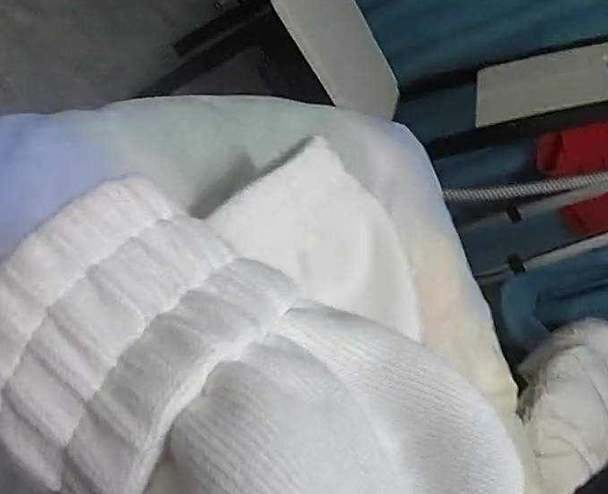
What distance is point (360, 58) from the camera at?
~1.40 m
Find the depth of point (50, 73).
~1.24 m
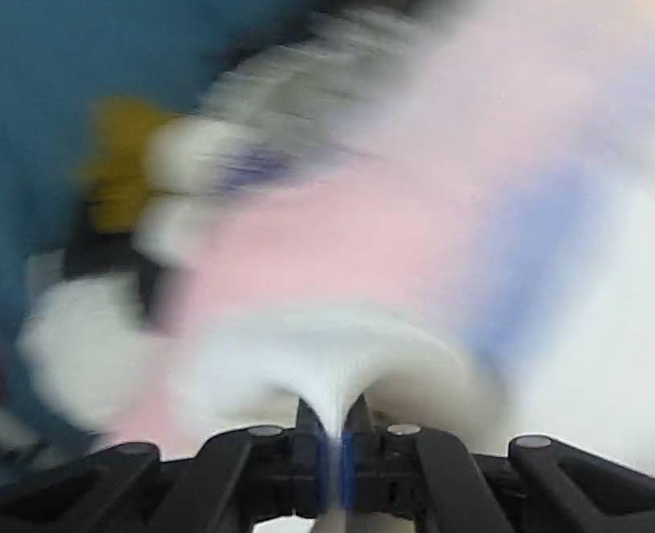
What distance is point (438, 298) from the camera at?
~0.32 m
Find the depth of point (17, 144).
~1.29 m
